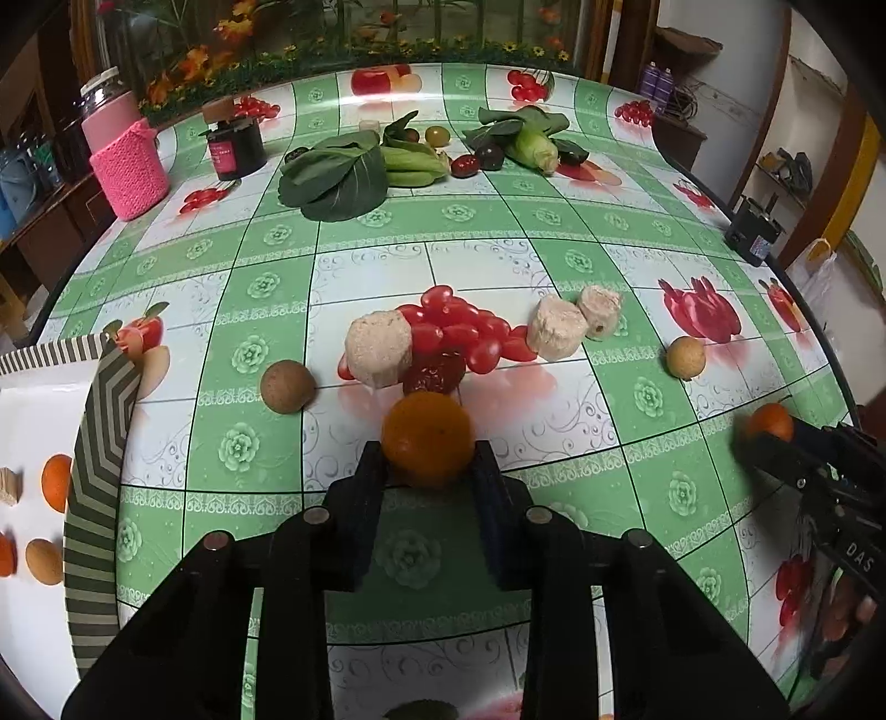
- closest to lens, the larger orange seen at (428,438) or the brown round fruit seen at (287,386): The larger orange
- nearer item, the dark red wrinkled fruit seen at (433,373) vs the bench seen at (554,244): The dark red wrinkled fruit
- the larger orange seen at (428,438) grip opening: 3.0 centimeters
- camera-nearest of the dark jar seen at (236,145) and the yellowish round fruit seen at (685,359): The yellowish round fruit
